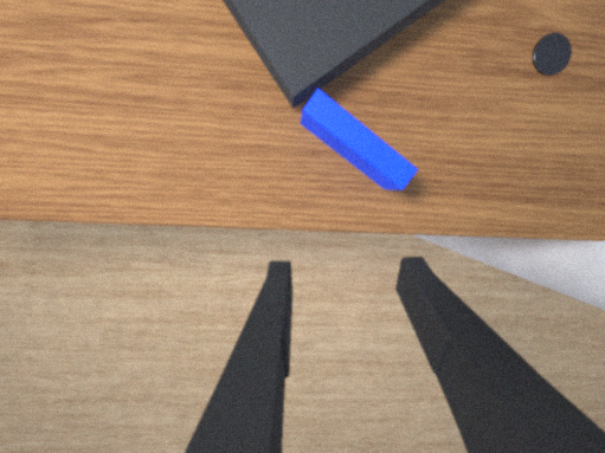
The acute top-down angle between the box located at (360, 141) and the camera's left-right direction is 36 degrees.
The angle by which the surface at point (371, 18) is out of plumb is 90 degrees.
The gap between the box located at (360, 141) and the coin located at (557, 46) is 0.114m.
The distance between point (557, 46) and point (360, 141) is 0.156m.
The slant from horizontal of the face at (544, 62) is 1 degree.
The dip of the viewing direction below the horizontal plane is 81 degrees.
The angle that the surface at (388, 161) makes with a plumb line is 90 degrees.
